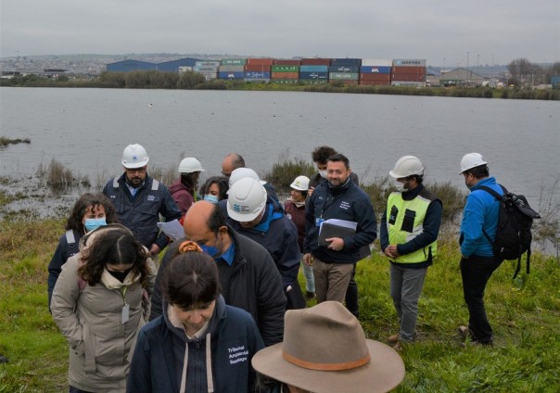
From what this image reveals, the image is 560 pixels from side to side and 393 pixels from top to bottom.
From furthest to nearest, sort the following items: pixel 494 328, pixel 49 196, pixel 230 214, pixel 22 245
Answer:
pixel 49 196
pixel 22 245
pixel 494 328
pixel 230 214

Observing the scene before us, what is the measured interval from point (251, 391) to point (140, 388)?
0.53 m

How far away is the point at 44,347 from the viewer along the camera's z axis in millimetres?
5773

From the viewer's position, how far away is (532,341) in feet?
19.0

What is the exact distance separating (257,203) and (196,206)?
0.69 meters

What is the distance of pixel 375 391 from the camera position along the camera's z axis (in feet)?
6.31

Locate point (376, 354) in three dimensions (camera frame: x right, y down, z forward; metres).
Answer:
(0.36, 0.59, 2.12)

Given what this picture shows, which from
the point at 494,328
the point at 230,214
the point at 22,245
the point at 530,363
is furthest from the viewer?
the point at 22,245

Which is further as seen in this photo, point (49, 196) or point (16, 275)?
point (49, 196)

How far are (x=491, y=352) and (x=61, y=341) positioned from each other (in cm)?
437

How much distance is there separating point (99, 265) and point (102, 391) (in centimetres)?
89

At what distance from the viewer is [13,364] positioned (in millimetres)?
5250

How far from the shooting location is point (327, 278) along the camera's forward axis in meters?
5.88

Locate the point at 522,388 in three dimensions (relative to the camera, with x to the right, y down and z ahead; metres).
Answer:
(1.87, 1.48, 4.35)

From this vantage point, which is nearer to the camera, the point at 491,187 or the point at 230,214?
the point at 230,214

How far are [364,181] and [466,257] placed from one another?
16234 millimetres

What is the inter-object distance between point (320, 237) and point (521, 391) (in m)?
2.24

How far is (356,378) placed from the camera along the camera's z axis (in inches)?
77.0

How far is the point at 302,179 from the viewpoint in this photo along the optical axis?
23.4 feet

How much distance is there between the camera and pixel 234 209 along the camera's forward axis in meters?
3.85

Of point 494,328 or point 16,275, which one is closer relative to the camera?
point 494,328

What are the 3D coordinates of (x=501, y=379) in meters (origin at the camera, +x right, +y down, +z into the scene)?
(1.77, 1.46, 4.52)

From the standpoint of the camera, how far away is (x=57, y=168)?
22062 mm
